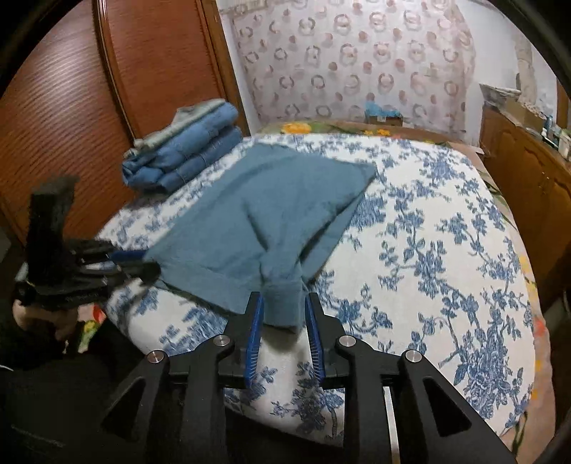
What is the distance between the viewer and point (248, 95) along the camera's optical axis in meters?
1.995

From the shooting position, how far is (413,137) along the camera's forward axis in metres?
1.056

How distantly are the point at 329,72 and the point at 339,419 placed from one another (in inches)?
89.30

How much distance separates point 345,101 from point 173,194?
1987 millimetres

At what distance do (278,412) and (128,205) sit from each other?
51.2cm

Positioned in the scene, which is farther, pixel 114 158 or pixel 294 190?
pixel 114 158

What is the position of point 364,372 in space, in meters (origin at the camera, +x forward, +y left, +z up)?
(0.062, -0.028, -0.041)

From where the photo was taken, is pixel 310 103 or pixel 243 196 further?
pixel 310 103

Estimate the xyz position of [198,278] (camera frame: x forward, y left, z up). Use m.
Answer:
(0.217, 0.082, -0.030)

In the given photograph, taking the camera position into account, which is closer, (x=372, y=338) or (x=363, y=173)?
(x=372, y=338)

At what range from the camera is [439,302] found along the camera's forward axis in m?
0.149

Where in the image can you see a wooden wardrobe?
[107, 89]

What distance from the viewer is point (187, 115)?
0.459 meters

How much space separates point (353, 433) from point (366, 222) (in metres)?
0.215

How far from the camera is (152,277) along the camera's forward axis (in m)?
0.224

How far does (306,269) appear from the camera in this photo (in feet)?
0.655

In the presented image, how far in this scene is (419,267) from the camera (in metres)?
0.176

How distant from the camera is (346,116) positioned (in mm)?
1810
